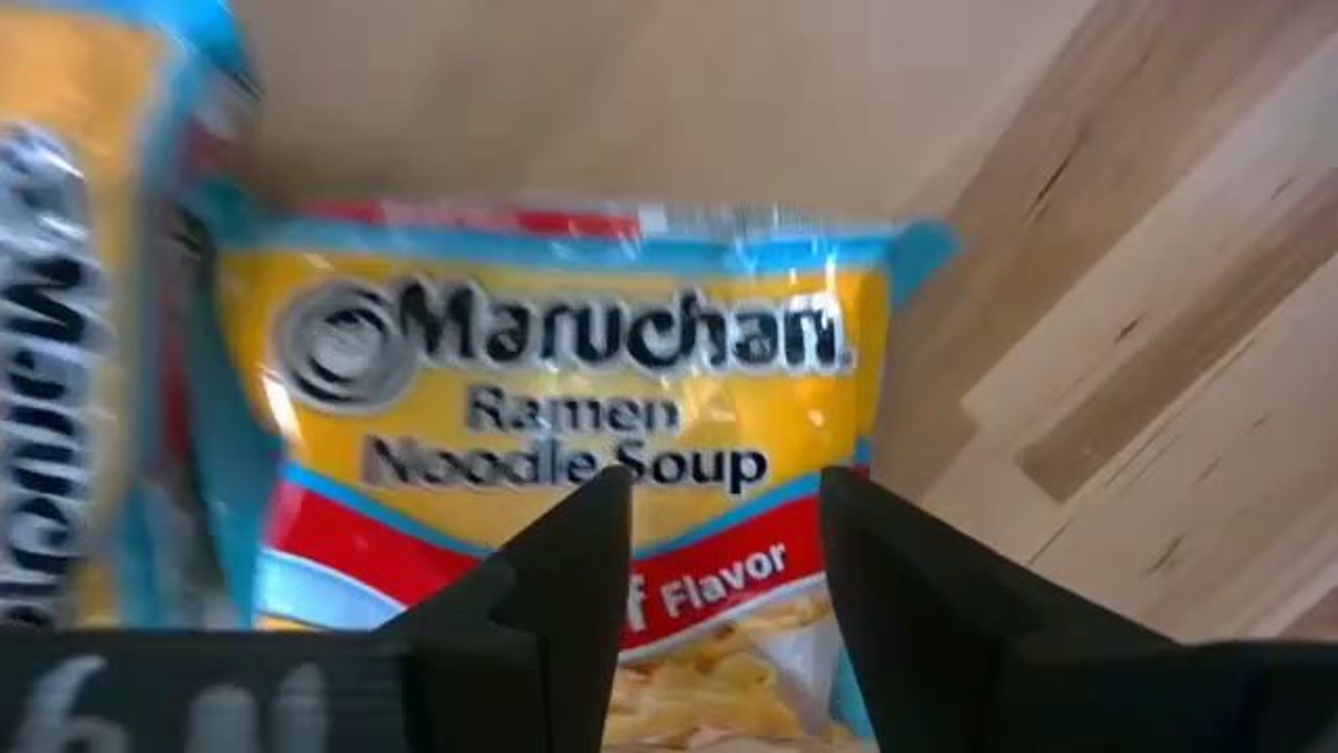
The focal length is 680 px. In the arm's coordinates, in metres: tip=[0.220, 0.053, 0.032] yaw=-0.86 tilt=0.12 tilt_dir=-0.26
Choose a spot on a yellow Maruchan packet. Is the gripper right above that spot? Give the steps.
Yellow Maruchan packet: pixel (486, 352)
Going straight down, the gripper lands at: (724, 472)
Gap right in the picture ≈ -0.041 m
Gap up in the picture ≈ 0.022 m
Picture right, in the arm's axes = (cos(yaw), sin(yaw)) = (cos(-0.86), sin(-0.86)) = (0.652, -0.758)
Picture up, in the arm's axes = (-sin(yaw), cos(yaw)) = (0.758, 0.652)
Move = gap right * picture right + gap up * picture up = -0.041 * (0.652, -0.758) + 0.022 * (0.758, 0.652) = (-0.010, 0.045) m
Goal = tip + move = (0.220, 0.053) + (-0.010, 0.045) = (0.210, 0.098) m
Distance to move = sqrt((-0.010)^2 + 0.045^2) = 0.046 m
Lined up (within 0.02 m)? 0.046 >= 0.02, so no
